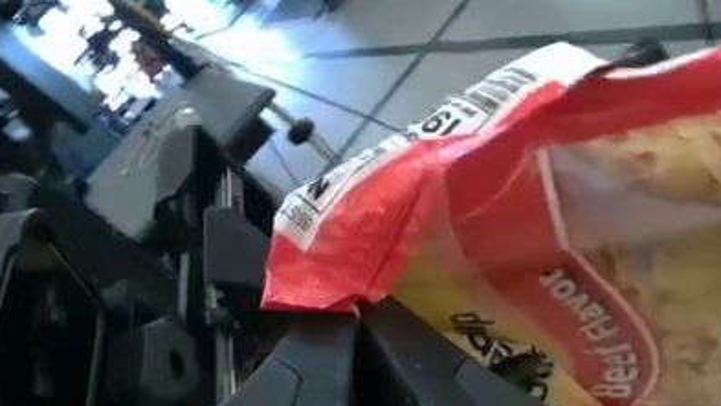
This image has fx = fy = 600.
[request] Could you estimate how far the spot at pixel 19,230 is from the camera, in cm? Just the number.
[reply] 13.1
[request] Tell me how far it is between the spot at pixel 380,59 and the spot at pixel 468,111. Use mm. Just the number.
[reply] 3394
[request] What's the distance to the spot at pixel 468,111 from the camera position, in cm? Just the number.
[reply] 10.6
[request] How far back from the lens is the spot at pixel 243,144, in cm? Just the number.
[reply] 87.4
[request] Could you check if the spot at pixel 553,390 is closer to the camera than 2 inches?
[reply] No
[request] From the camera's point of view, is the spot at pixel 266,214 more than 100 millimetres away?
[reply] Yes
